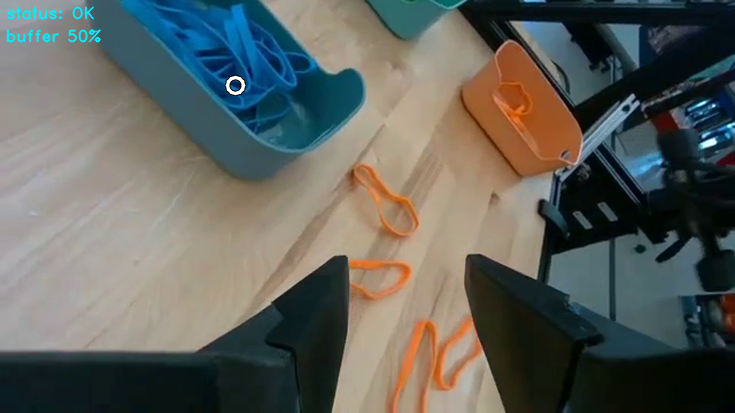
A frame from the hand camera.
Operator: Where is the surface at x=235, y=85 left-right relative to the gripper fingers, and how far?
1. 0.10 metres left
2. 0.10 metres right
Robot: 1
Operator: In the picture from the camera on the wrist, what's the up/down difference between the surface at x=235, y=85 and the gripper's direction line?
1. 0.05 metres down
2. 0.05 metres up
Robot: 2
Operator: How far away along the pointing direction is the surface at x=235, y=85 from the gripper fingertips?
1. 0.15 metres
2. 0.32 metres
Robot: 1
